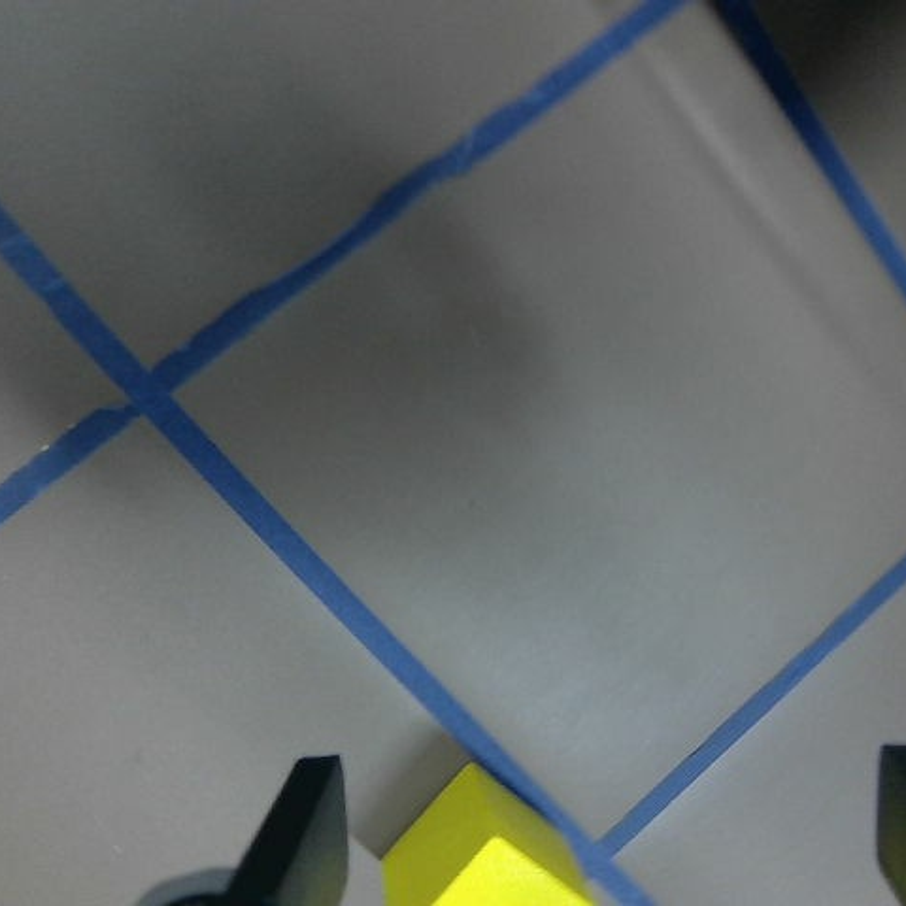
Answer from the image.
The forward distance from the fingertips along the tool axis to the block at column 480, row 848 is 0.106m.
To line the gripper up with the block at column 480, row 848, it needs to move 0.031m left.
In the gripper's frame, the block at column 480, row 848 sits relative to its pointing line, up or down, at 0.078m down.
